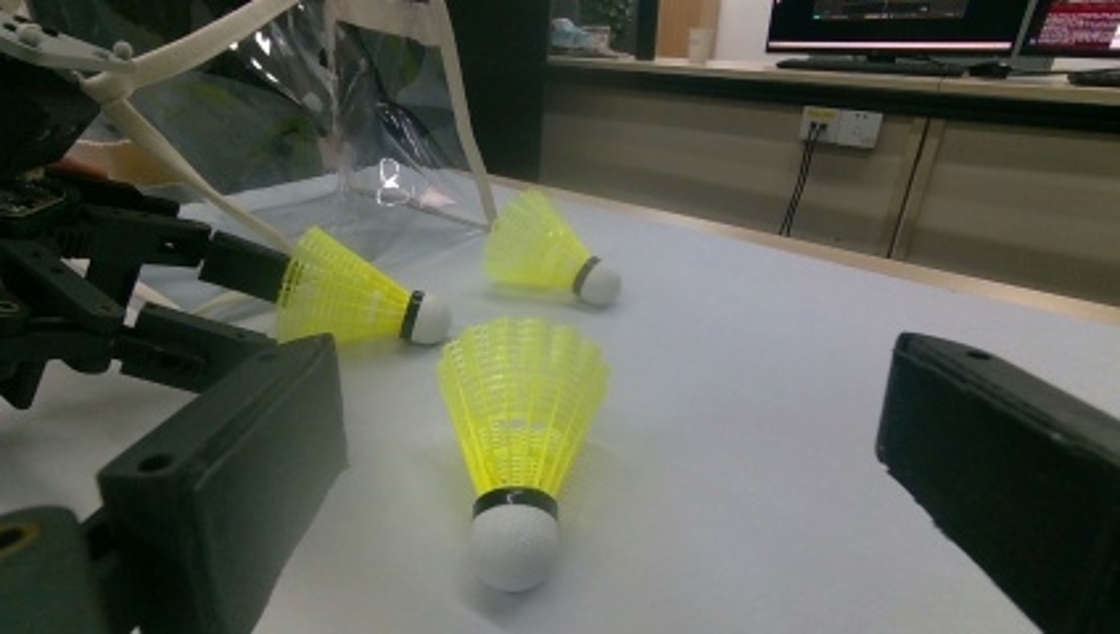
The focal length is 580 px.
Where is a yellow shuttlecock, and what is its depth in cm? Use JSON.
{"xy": [537, 257], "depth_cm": 34.8}
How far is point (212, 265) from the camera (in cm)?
25.6
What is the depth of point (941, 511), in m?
0.081
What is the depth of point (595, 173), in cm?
194.5
